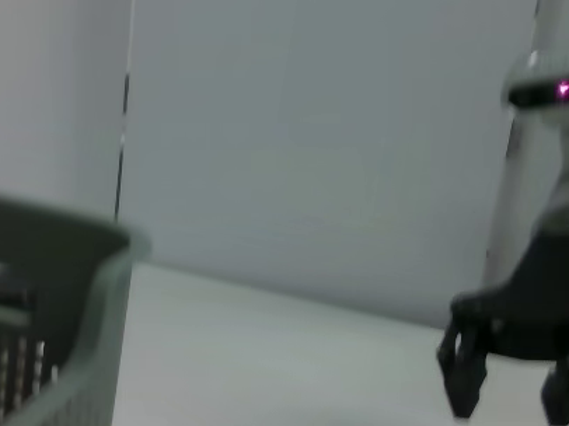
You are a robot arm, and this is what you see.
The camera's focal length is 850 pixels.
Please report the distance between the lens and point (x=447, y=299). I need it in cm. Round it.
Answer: 89
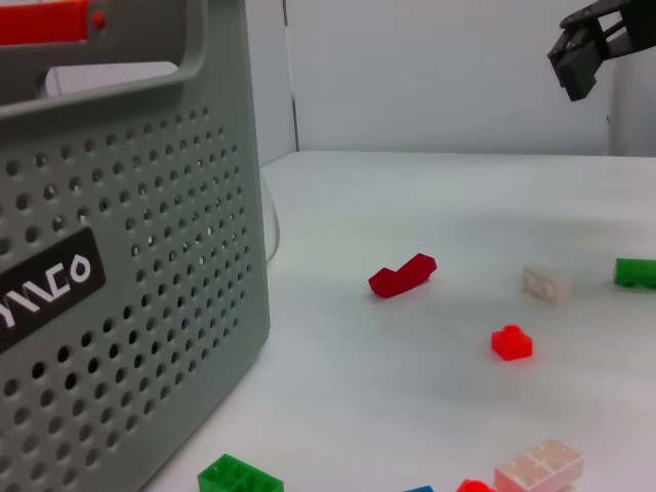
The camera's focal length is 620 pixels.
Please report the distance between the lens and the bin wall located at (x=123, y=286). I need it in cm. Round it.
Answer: 23
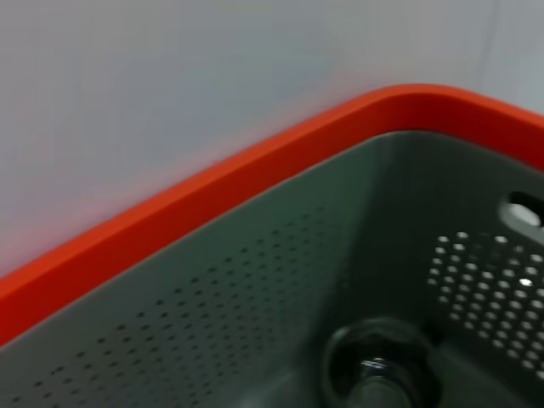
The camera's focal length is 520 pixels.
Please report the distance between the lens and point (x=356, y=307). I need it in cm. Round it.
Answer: 37
